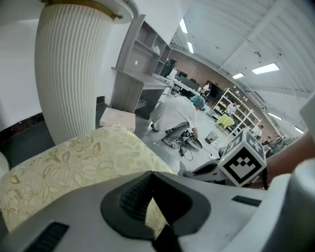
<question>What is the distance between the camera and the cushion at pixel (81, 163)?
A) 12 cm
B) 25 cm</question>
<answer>A</answer>
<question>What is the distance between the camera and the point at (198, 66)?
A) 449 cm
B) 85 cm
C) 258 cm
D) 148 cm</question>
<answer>A</answer>
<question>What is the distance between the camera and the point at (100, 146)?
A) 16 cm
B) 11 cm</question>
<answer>A</answer>
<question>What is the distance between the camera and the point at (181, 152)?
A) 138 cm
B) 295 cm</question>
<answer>A</answer>
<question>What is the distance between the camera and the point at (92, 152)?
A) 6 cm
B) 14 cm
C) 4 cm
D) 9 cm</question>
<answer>B</answer>
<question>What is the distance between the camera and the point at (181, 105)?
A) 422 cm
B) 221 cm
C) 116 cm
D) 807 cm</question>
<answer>C</answer>
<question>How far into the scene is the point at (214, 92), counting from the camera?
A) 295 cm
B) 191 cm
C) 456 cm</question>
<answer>C</answer>
